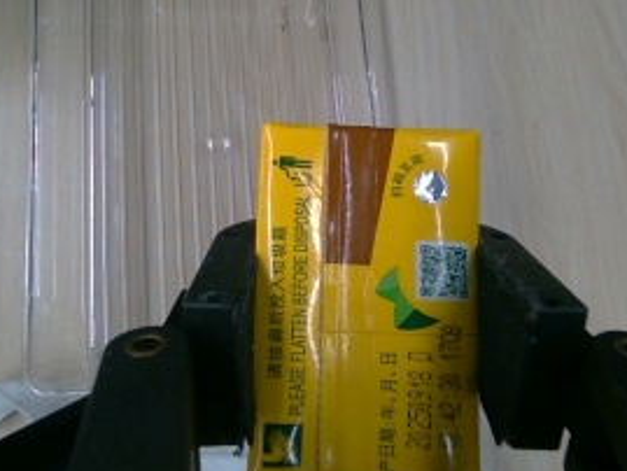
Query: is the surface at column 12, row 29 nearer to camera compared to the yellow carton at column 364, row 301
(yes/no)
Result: no
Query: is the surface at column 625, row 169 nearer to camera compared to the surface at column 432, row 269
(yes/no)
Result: no
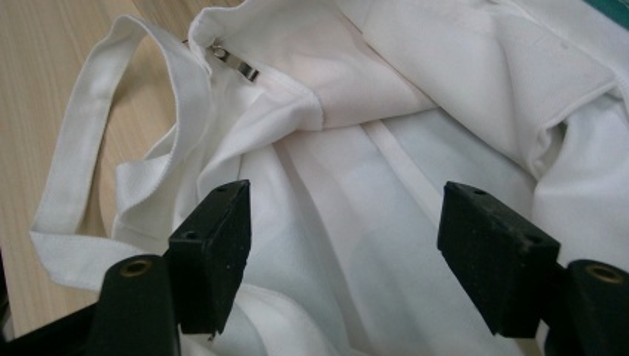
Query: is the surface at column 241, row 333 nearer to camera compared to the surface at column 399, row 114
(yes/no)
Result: yes
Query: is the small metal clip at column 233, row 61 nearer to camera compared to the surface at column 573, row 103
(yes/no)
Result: no
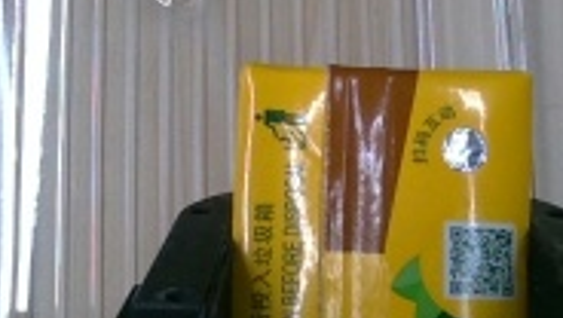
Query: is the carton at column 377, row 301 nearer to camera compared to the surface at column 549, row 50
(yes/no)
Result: yes
